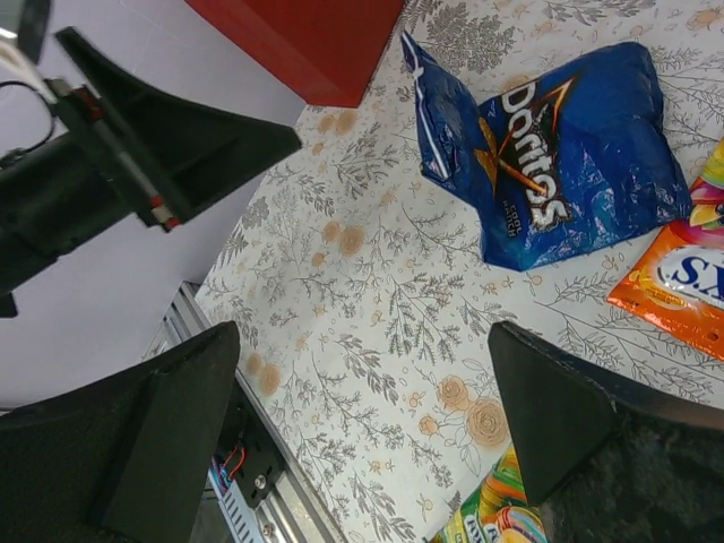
[INFO] sideways move to the blue packet: Right by 16.4cm.
[INFO] forward fingertip travel left to the blue packet: 21.7cm.
